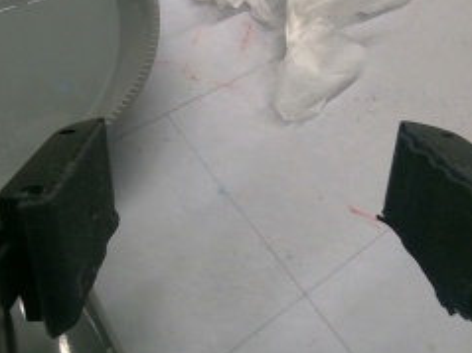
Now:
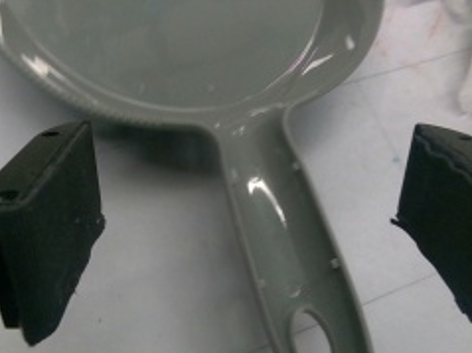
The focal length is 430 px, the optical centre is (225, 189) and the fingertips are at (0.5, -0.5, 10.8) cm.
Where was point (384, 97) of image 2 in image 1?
[199, 125]
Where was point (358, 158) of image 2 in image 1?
[178, 199]
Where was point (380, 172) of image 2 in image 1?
[204, 209]
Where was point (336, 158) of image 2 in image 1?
[152, 206]
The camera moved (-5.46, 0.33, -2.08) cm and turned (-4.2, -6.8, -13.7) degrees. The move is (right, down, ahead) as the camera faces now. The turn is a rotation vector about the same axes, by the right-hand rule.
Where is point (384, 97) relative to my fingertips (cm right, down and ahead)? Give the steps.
Match in image 1: (199, 125)
Lens distortion: small
Without the rotation = (199, 125) rotated by (4.2, 6.8, 13.7) degrees = (270, 94)
Parallax in x = 270 - 384 = -114 px
Pixels from centre = 270 - 225 = 45 px
Depth = (focal length * move right - pixels from centre * move ahead) / parallax = (430 * (-5.46) - 45 * (-2.08)) / (-114) = (-2347.8 - (-93.6)) / (-114) = -2254.2 / (-114) = 19.8 cm
Right of the camera = (x - centre x) * depth / focal length = (384 - 225) * 19.8 / 430 = 7.3 cm
Down from the camera = (y - centre y) * depth / focal length = (97 - 189) * 19.8 / 430 = -4.2 cm
From the fingertips = (right, down, depth) - fingertips = (7.3, -4.2, 19.8) - (0.5, -0.5, 10.8) = (6.8, -3.7, 9.0) cm
Would the fingertips close on that exact spot? no
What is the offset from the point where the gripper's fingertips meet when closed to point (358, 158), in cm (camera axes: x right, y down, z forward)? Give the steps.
Match in image 1: (178, 199)
Lens distortion: small
Without the rotation = (178, 199) rotated by (4.2, 6.8, 13.7) degrees = (231, 162)
Parallax in x = 231 - 358 = -127 px
Pixels from centre = 231 - 225 = 6 px
Depth = (focal length * move right - pixels from centre * move ahead) / parallax = (430 * (-5.46) - 6 * (-2.08)) / (-127) = (-2347.8 - (-12.48)) / (-127) = -2335.32 / (-127) = 18.4 cm
Right of the camera = (x - centre x) * depth / focal length = (358 - 225) * 18.4 / 430 = 5.7 cm
Down from the camera = (y - centre y) * depth / focal length = (158 - 189) * 18.4 / 430 = -1.3 cm
From the fingertips = (right, down, depth) - fingertips = (5.7, -1.3, 18.4) - (0.5, -0.5, 10.8) = (5.2, -0.8, 7.6) cm
Would the fingertips close on that exact spot? no
